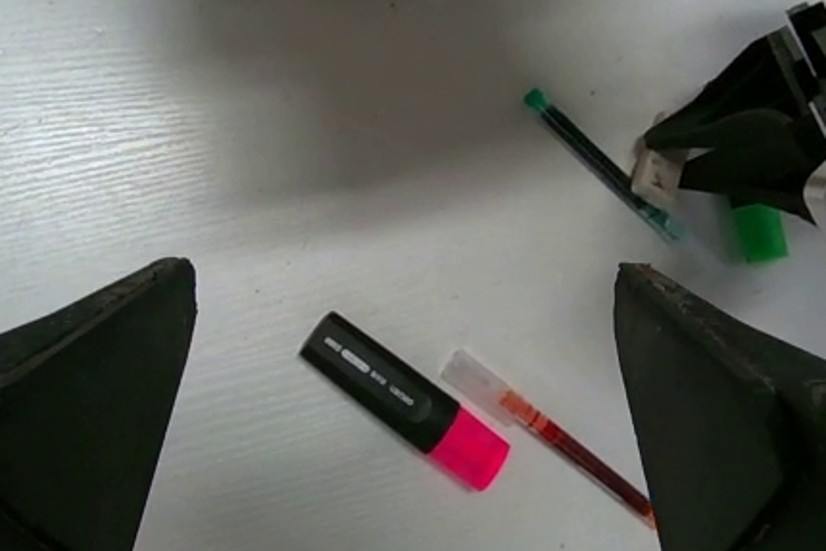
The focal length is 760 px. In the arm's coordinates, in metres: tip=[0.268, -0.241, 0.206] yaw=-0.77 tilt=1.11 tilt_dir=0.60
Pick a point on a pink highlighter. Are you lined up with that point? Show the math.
Pink highlighter: at (431, 421)
Going straight down, the gripper lands at: (251, 307)
Gap right in the image ≈ 0.078 m
Gap up in the image ≈ -0.049 m
Image right, in the arm's axes = (cos(yaw), sin(yaw)) = (cos(-0.77), sin(-0.77)) = (0.718, -0.696)
Image up, in the arm's axes = (-sin(yaw), cos(yaw)) = (0.696, 0.718)
Move = gap right · image right + gap up · image up = 0.078 · (0.718, -0.696) + (-0.049) · (0.696, 0.718) = (0.022, -0.089) m
Goal = tip + move = (0.268, -0.241) + (0.022, -0.089) = (0.290, -0.330) m
Distance to move = √(0.022² + (-0.089)²) = 0.092 m
Lined up (within 0.02 m)? 0.092 ≥ 0.02, so no
